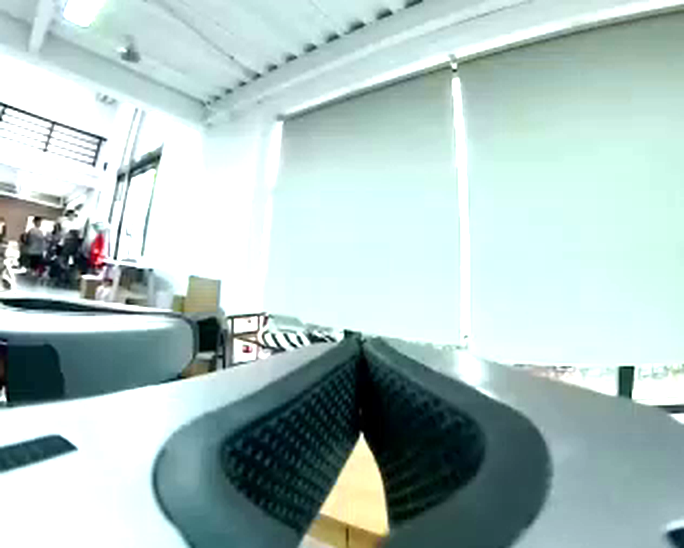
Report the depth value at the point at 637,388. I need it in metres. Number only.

1.52

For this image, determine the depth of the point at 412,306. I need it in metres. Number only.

2.24

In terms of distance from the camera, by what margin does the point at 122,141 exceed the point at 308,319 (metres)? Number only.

4.07

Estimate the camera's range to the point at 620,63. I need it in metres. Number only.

1.31

